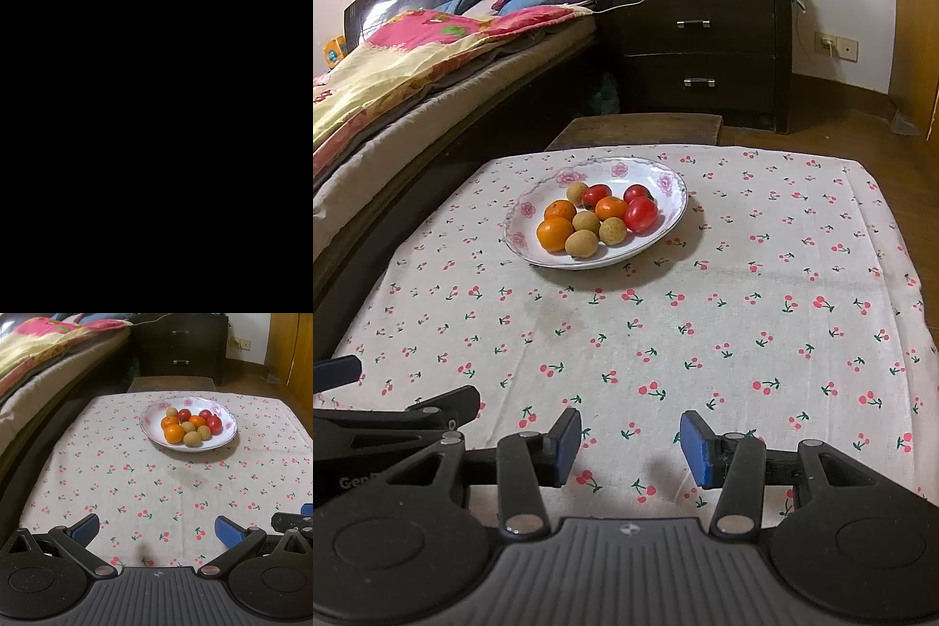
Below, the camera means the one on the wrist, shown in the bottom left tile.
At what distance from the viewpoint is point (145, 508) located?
0.817ft

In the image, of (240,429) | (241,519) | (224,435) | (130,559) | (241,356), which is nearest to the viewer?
(130,559)

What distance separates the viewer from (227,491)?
0.26m

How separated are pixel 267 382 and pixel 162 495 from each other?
4.903 feet

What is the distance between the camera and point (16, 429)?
24.1 centimetres

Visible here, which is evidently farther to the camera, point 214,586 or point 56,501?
point 56,501

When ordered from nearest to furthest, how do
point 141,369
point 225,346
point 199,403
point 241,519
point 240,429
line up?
1. point 241,519
2. point 240,429
3. point 199,403
4. point 225,346
5. point 141,369

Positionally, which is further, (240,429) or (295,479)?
(240,429)

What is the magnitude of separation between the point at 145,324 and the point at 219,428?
92.3 centimetres

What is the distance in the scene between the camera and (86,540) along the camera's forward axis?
116 mm

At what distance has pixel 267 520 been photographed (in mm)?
219

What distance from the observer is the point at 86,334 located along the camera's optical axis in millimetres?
450

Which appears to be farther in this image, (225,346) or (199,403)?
(225,346)

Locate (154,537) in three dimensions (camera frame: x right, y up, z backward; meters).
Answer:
(-0.003, -0.087, -0.221)

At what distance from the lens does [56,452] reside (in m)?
0.32

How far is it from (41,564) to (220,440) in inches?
12.48

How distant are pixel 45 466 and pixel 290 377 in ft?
4.44

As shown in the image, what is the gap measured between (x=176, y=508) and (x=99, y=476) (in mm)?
138

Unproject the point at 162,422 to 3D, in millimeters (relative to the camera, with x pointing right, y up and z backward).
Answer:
(11, 89, -330)

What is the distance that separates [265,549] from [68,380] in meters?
0.50

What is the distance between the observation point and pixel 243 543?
0.08 metres

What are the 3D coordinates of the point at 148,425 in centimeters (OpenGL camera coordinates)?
(-1.6, 8.4, -34.0)

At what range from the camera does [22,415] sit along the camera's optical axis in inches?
9.77
